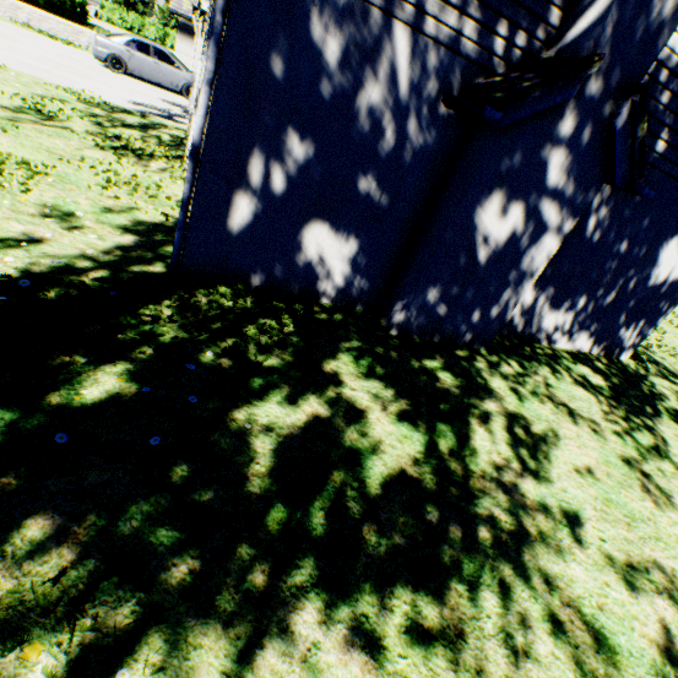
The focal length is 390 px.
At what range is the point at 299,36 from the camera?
3.97 metres

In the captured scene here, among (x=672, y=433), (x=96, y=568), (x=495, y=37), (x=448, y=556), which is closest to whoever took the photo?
(x=96, y=568)

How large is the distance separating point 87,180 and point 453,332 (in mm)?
6625

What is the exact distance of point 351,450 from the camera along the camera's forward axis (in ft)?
12.3

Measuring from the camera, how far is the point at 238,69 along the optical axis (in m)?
3.99

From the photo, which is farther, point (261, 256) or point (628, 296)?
point (628, 296)

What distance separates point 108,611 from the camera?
6.92ft

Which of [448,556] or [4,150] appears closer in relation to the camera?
[448,556]

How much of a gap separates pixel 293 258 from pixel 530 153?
10.8 feet

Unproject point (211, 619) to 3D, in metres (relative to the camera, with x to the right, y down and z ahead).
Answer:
(-0.73, 1.60, 2.26)

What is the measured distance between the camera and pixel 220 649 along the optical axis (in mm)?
2171

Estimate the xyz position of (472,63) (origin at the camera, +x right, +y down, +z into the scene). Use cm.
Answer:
(157, -327, 461)

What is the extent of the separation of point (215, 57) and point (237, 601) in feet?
15.6

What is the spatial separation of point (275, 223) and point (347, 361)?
2.03 metres

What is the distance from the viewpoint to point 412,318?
6009mm

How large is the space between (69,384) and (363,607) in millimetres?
2790

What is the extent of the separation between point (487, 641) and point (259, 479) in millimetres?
1950

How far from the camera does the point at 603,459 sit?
5422mm

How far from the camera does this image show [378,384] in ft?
15.8

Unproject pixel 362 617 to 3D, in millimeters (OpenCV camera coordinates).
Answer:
(146, 1802, 2592)

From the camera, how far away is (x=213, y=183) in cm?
458

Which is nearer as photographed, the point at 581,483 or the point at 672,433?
the point at 581,483

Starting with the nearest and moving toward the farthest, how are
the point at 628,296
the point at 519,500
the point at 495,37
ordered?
the point at 519,500
the point at 495,37
the point at 628,296
